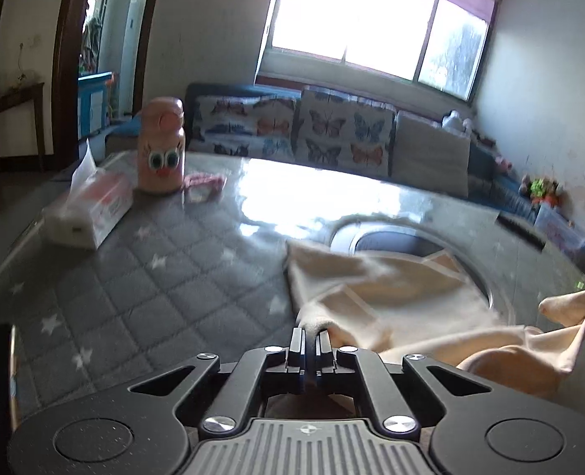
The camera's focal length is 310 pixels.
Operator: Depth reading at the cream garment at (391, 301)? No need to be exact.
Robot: 34 cm
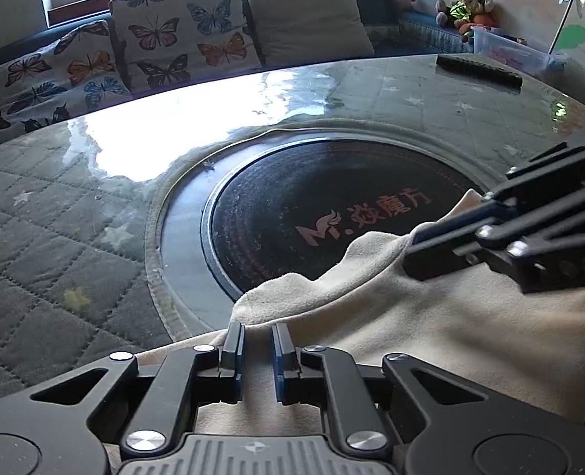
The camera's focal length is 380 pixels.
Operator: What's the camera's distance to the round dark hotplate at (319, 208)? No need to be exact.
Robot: 28 cm
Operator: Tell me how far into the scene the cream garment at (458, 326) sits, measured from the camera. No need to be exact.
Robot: 17 cm
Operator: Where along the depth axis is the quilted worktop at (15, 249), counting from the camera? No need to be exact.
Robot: 24 cm
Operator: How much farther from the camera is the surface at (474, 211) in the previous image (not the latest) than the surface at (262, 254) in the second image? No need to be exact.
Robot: 47 cm
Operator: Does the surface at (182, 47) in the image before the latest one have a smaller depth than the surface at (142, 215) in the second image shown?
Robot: no
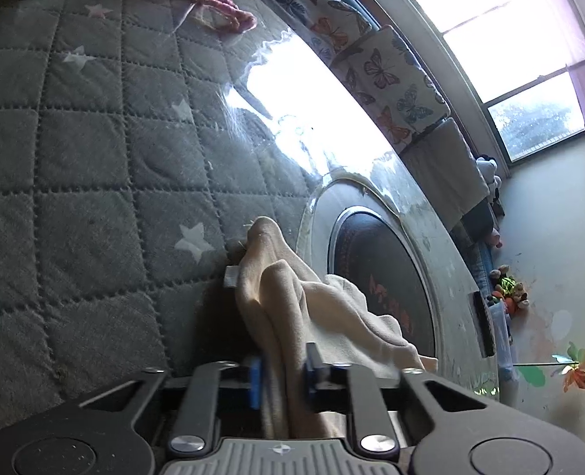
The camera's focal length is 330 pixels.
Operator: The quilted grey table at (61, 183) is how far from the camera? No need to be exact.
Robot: 13 cm
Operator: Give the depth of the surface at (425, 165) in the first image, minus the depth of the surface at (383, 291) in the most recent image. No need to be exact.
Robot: 156 cm
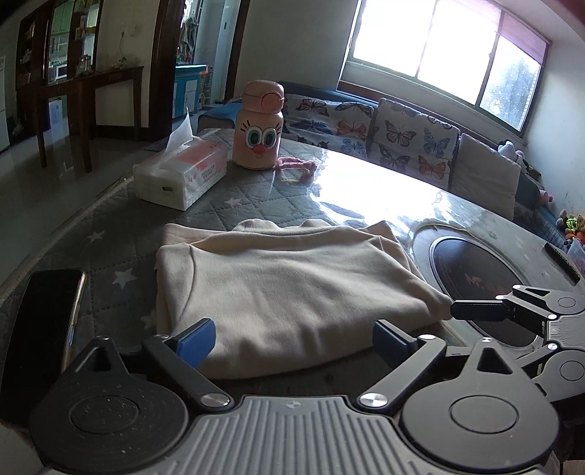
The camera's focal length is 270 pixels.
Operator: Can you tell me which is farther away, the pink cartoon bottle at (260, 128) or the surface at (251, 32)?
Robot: the surface at (251, 32)
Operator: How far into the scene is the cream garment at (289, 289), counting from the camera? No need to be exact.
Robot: 23 cm
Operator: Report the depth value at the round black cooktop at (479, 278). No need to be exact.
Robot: 35 cm
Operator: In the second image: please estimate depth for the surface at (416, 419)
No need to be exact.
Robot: 7 cm
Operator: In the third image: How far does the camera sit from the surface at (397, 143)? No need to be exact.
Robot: 172 cm
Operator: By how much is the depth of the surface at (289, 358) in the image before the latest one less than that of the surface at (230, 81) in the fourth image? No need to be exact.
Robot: 165 cm
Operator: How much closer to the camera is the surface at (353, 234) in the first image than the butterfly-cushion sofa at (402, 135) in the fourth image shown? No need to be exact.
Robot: 109 cm
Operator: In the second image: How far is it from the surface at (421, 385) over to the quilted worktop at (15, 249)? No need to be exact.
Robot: 29 cm
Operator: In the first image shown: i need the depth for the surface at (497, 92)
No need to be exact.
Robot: 217 cm
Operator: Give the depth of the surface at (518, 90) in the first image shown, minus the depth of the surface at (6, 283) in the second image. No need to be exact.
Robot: 169 cm
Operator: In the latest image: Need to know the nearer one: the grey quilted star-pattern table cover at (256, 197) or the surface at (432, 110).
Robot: the grey quilted star-pattern table cover at (256, 197)
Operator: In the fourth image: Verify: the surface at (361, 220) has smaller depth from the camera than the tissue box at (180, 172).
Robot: no
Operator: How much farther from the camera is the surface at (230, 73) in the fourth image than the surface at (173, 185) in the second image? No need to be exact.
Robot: 145 cm
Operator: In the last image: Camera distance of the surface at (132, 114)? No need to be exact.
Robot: 203 cm
